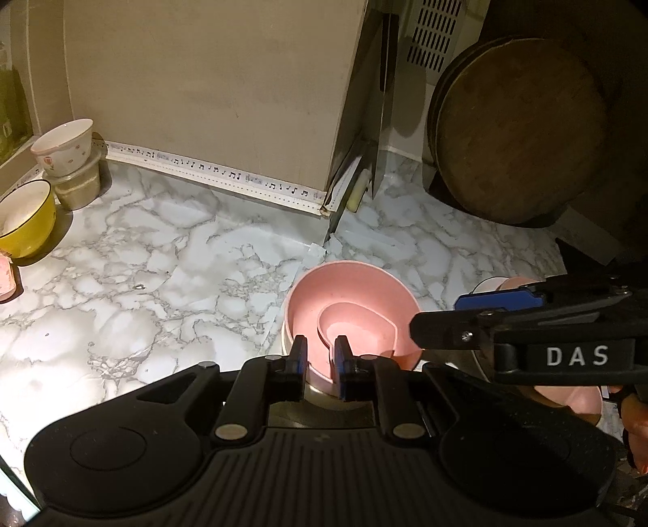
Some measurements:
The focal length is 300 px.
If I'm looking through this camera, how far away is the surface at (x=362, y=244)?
The surface at (x=362, y=244) is at a depth of 42.1 cm.
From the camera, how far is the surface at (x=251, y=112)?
The camera is separated from the surface at (x=251, y=112) by 30.4 cm.
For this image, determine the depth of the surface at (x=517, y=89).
The surface at (x=517, y=89) is at a depth of 32.7 cm.
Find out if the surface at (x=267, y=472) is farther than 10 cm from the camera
No
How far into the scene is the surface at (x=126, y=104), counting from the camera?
The surface at (x=126, y=104) lies at roughly 32.8 cm from the camera.
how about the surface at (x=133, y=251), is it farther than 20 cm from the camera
Yes
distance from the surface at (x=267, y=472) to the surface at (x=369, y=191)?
The surface at (x=369, y=191) lies at a distance from the surface at (x=267, y=472) of about 50.8 cm.
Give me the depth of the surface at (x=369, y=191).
From where the picture was taken, the surface at (x=369, y=191) is about 51.4 cm away.
